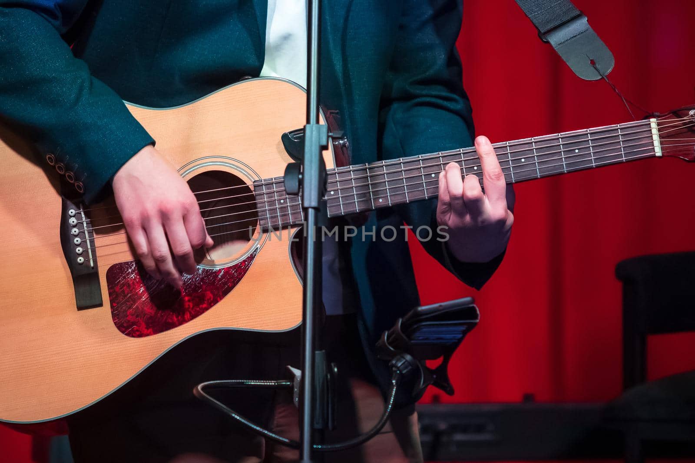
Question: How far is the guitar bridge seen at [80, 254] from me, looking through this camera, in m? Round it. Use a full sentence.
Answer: Measured from the camera, the guitar bridge seen at [80, 254] is 0.87 meters away.

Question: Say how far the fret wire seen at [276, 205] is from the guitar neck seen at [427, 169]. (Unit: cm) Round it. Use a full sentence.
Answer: The straight-line distance between the fret wire seen at [276, 205] and the guitar neck seen at [427, 169] is 18 centimeters.

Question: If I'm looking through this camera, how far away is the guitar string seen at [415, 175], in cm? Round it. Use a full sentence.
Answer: The distance between the lens and the guitar string seen at [415, 175] is 91 centimeters.

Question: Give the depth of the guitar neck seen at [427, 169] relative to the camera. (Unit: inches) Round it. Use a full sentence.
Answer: Relative to the camera, the guitar neck seen at [427, 169] sits at a depth of 36 inches.

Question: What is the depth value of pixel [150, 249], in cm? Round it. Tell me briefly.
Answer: Pixel [150, 249] is at a depth of 84 centimeters.

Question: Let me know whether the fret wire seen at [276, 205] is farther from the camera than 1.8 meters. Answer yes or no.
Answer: no

